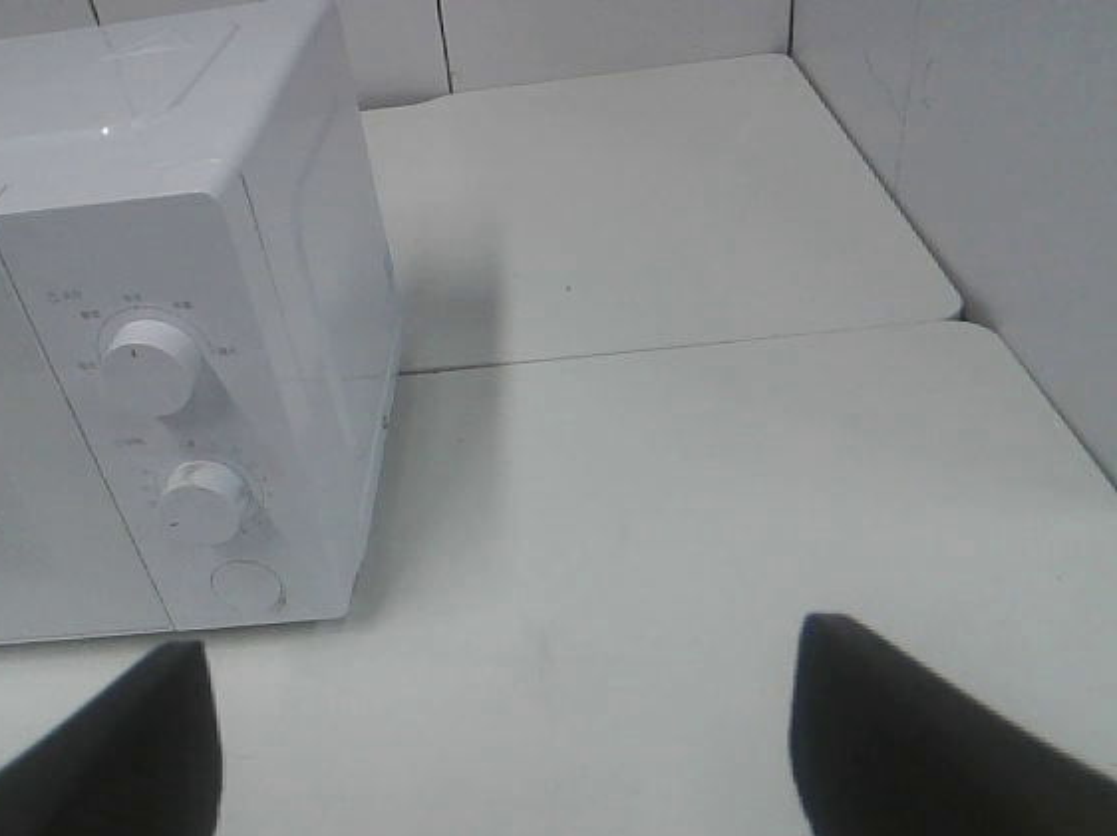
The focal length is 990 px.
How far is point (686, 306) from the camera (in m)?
0.73
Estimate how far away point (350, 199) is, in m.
0.59
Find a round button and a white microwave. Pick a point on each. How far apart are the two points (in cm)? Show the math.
Round button: pixel (152, 362), depth ≈ 39.4 cm
White microwave: pixel (120, 302), depth ≈ 39.7 cm
Difference in the image plane ≈ 2.7 cm
Depth difference = 39.7 - 39.4 = 0.3 cm
Distance = √(difference in the image plane² + depth difference²) = √(2.7² + 0.3²) = 2.7 cm
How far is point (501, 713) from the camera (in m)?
0.47
